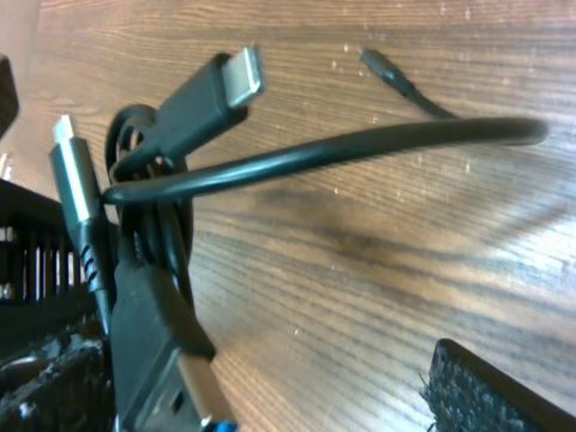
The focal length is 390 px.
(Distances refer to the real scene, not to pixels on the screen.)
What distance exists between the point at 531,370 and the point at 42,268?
0.186 meters

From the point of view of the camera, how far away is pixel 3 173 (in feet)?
2.401

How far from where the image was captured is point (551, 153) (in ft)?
0.484

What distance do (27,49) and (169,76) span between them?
54.8 cm

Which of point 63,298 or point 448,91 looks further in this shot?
point 448,91

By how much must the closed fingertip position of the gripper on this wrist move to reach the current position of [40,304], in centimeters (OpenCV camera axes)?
(-8.6, -0.3, 4.0)

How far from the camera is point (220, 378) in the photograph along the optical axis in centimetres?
26.5

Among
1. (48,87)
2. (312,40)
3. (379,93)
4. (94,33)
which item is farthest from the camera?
(48,87)

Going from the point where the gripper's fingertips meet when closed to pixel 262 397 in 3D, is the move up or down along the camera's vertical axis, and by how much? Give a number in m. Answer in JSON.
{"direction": "down", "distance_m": 0.077}

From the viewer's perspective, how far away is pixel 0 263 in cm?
13.2

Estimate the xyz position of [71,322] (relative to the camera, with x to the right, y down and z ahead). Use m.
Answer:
(-0.080, 0.039, 0.141)

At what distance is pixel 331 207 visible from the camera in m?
0.215

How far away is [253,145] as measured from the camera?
0.860 ft

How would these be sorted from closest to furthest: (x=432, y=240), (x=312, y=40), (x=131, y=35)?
(x=432, y=240), (x=312, y=40), (x=131, y=35)

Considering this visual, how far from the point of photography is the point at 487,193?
16.2 centimetres

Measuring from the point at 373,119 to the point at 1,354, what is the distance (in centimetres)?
18.4

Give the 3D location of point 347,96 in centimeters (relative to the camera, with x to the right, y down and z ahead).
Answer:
(3.2, -6.5, 21.3)

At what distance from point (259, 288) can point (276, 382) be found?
0.184 feet

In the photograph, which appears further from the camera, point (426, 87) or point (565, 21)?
point (426, 87)

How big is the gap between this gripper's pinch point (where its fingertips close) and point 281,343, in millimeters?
142

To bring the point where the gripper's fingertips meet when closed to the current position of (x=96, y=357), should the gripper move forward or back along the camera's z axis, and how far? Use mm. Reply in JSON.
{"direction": "back", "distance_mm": 17}

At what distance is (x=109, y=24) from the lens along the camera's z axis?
0.452 meters

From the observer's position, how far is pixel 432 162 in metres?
0.178

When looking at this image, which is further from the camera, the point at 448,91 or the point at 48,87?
the point at 48,87

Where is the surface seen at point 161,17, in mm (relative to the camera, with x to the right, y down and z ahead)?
(-121, -190, 368)

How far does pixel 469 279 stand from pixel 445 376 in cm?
8.8

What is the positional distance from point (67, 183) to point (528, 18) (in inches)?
7.23
